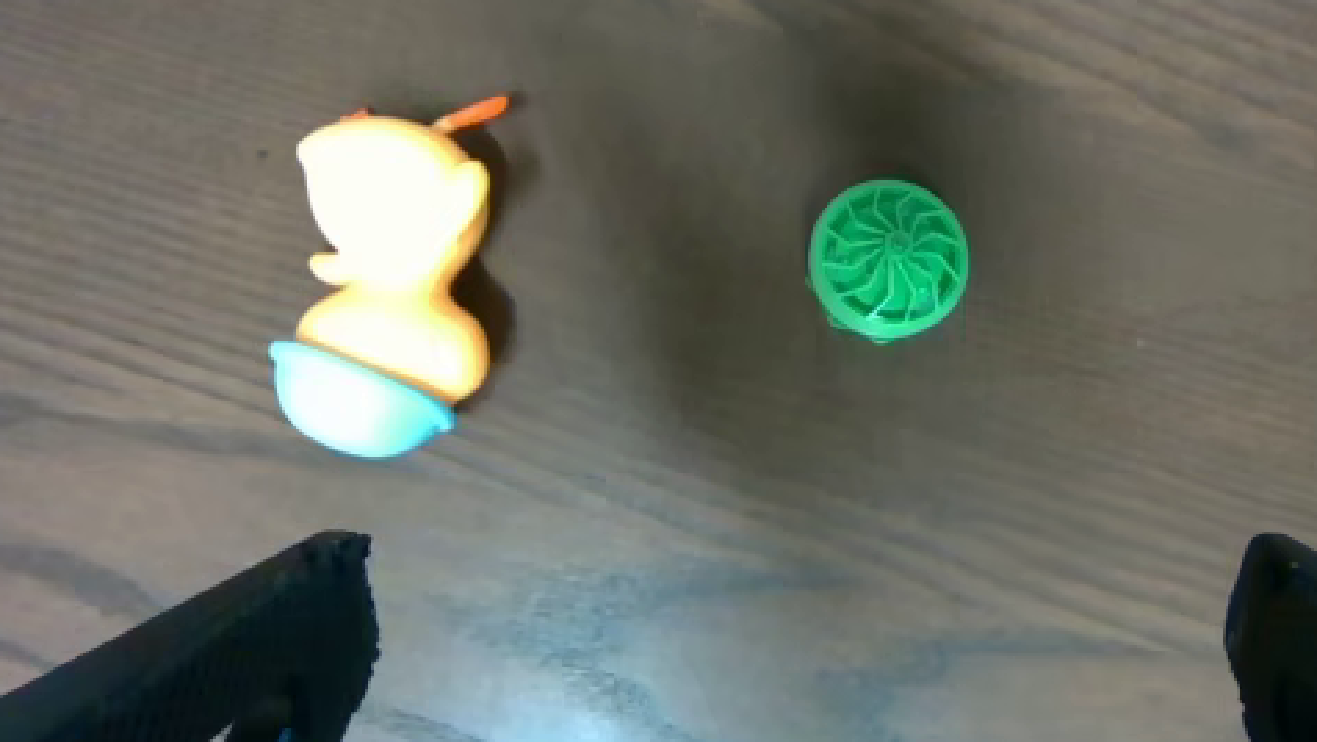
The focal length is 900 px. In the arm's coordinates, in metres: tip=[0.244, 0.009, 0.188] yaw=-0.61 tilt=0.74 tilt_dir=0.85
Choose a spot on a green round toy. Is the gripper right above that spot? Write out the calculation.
Green round toy: pixel (883, 245)
Going straight down, the gripper lands at: (725, 543)
Gap right in the image ≈ 0.047 m
Gap up in the image ≈ 0.091 m
Image right, in the arm's axes = (cos(yaw), sin(yaw)) = (cos(-0.61), sin(-0.61)) = (0.820, -0.573)
Image up, in the arm's axes = (-sin(yaw), cos(yaw)) = (0.573, 0.820)
Move = gap right × image right + gap up × image up = 0.047 × (0.820, -0.573) + 0.091 × (0.573, 0.820) = (0.091, 0.048) m
Goal = tip + move = (0.244, 0.009) + (0.091, 0.048) = (0.335, 0.057) m
Length of the move = √(0.091² + 0.048²) = 0.103 m
Lined up (within 0.02 m)? 0.103 ≥ 0.02, so no
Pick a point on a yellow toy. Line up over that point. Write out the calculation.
Yellow toy: pixel (380, 364)
Going straight down, the gripper lands at: (725, 543)
Gap right in the image ≈ -0.099 m
Gap up in the image ≈ 0.049 m
Image right, in the arm's axes = (cos(yaw), sin(yaw)) = (cos(-0.61), sin(-0.61)) = (0.820, -0.573)
Image up, in the arm's axes = (-sin(yaw), cos(yaw)) = (0.573, 0.820)
Move = gap right × image right + gap up × image up = -0.099 × (0.820, -0.573) + 0.049 × (0.573, 0.820) = (-0.053, 0.097) m
Goal = tip + move = (0.244, 0.009) + (-0.053, 0.097) = (0.191, 0.106) m
Length of the move = √((-0.053)² + 0.097²) = 0.111 m
Lined up to begin with (within 0.02 m)? 0.111 ≥ 0.02, so no
